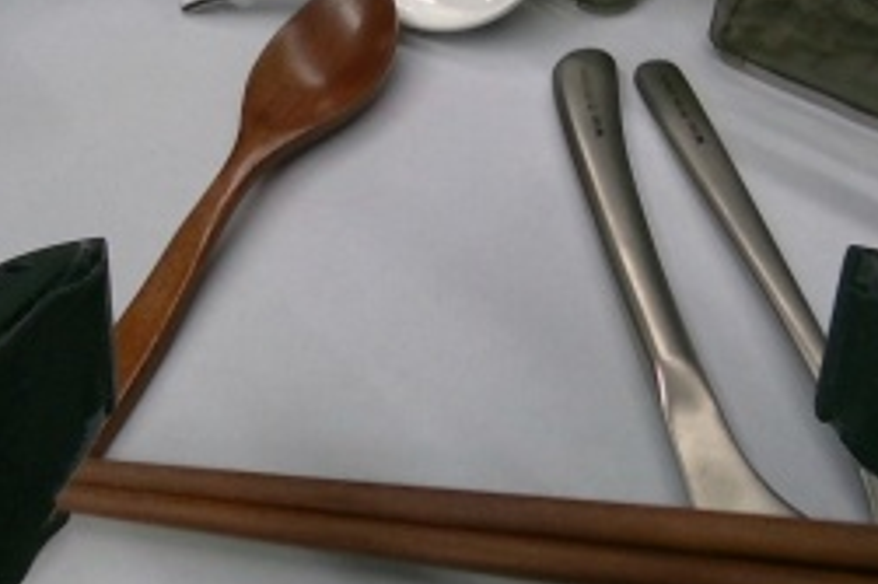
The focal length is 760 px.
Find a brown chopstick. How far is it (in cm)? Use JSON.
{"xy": [799, 568], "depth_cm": 11.5}
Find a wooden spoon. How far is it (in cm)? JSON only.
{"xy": [320, 75], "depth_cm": 21.3}
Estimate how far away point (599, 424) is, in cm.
14.7
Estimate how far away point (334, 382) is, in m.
0.16
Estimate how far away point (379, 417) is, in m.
0.16
